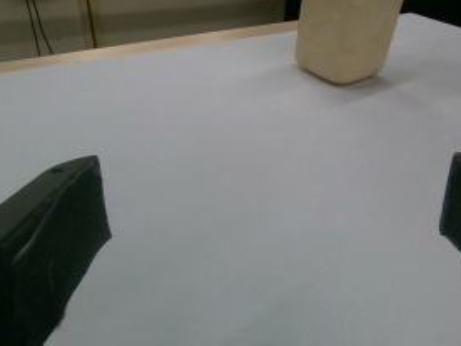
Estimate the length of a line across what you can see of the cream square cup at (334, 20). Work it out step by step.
Physical size ≈ 9.5 cm
Edges: (300, 15), (393, 30)
Apparent size = √((393 - 300)² + (30 - 15)²) = 94 px
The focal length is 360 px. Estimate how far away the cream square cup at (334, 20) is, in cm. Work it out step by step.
Depth = focal length × physical size / apparent size = 360 × 9.5 / 94 = 36.4 cm
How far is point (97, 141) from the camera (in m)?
0.28
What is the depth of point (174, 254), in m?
0.20
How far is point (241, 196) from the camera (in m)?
0.24
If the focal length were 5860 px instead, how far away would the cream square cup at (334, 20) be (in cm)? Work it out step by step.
Depth = focal length × physical size / apparent size = 5860 × 9.5 / 94 = 592.2 cm
